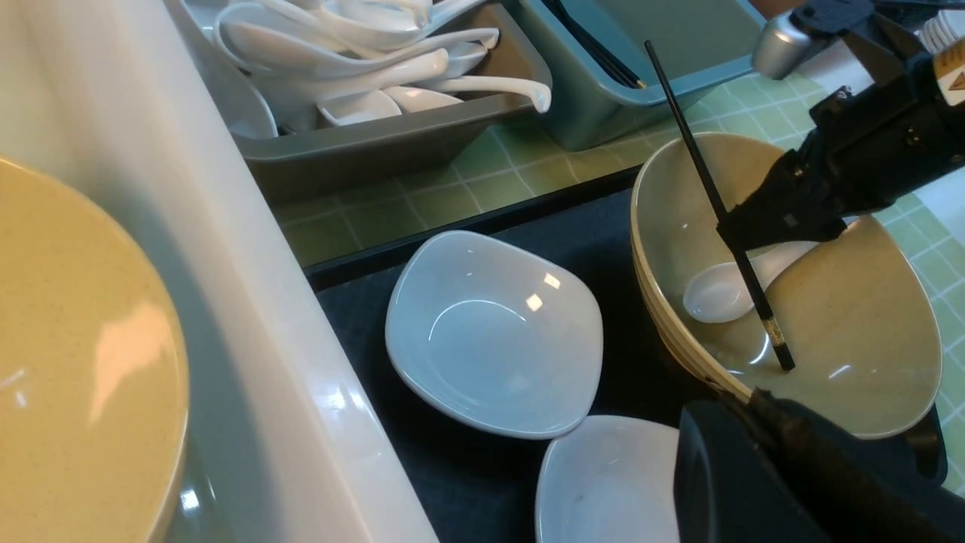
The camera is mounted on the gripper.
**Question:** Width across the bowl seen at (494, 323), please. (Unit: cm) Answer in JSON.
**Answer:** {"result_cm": 12.9}

